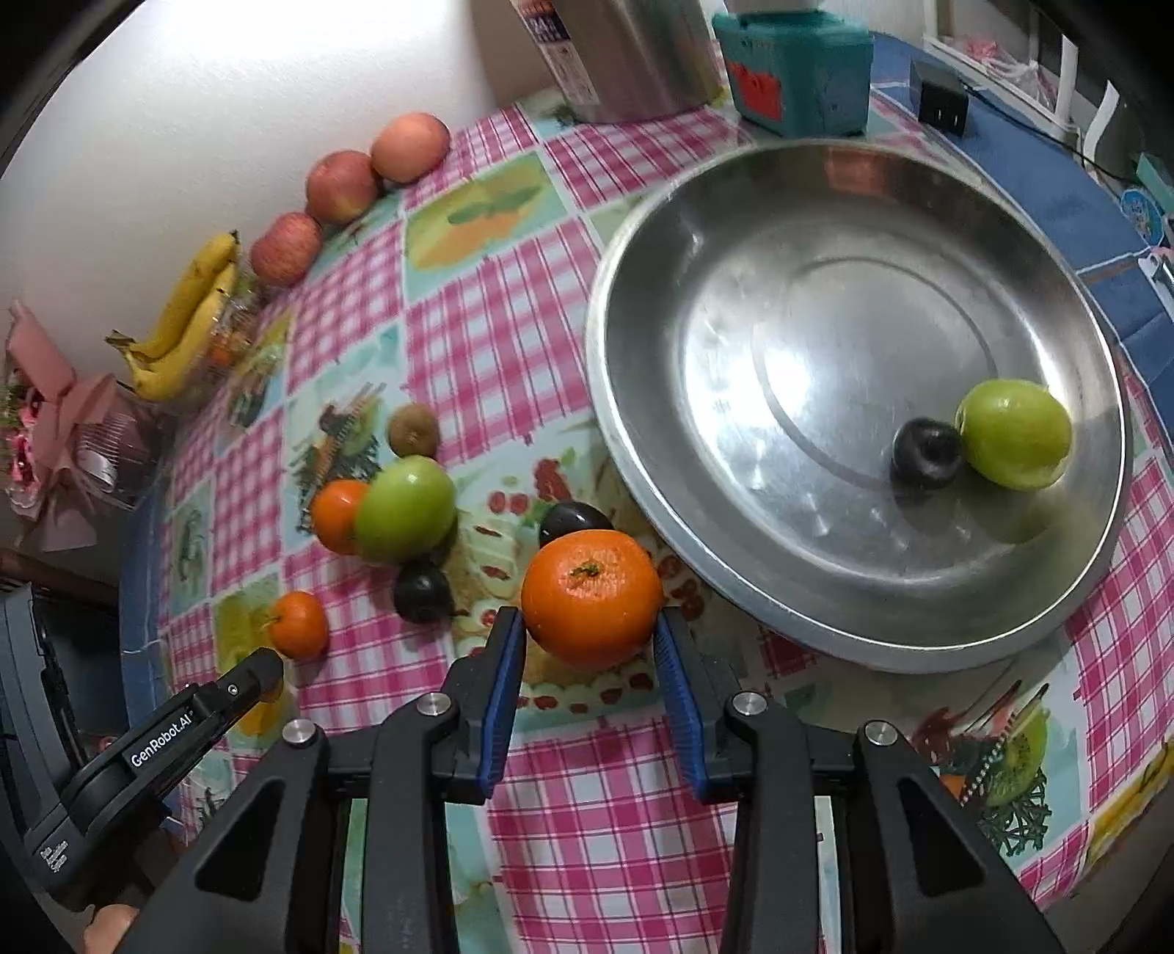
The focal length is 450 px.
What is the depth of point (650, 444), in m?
0.147
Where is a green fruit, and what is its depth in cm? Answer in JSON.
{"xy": [405, 514], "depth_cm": 16.9}
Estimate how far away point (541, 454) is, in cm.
18.9
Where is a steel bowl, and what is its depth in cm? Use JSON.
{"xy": [797, 299], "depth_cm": 16.6}
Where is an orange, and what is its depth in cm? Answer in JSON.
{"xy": [593, 597], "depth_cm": 10.6}
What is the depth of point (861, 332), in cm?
15.3
